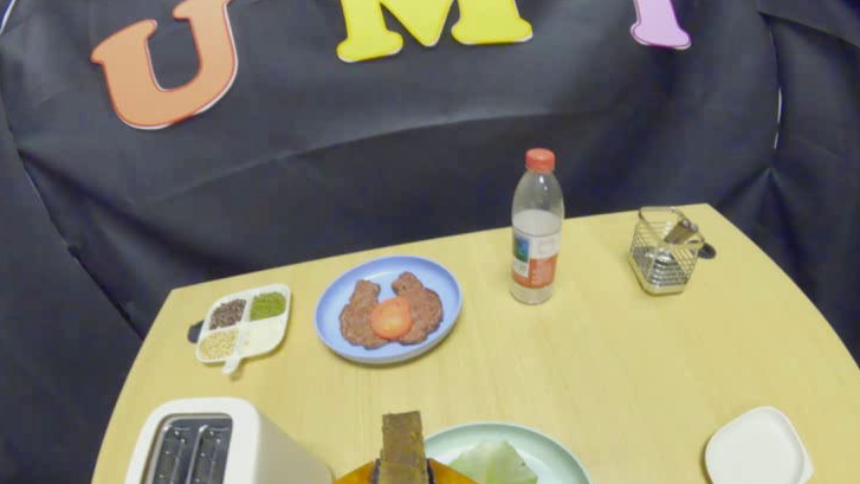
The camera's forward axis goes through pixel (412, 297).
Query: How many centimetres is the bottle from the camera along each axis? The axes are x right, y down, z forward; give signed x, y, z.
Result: 14.4, -13.1, 39.9
